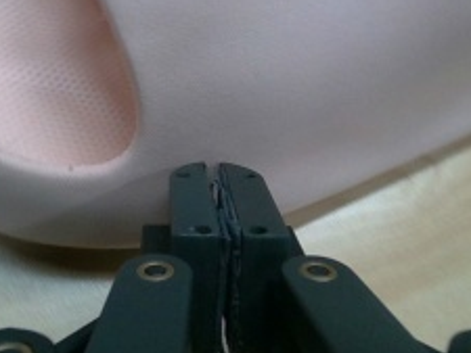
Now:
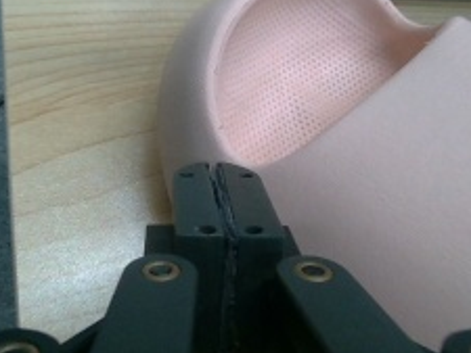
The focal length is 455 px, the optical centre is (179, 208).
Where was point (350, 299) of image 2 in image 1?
on the gripper
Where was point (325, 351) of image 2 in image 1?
on the gripper
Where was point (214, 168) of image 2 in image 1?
on the gripper
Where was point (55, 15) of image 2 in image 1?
out of view
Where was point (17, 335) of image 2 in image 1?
on the gripper
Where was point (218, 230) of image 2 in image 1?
on the gripper
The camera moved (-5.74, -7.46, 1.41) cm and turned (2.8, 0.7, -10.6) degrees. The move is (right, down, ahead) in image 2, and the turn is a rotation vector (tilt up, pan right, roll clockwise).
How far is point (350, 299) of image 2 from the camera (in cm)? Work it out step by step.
Same point in image 1: it moves with the camera, so can't triangulate
Depth ≈ 7.0 cm
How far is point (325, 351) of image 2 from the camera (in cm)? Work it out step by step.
Same point in image 1: it moves with the camera, so can't triangulate
Depth ≈ 6.0 cm
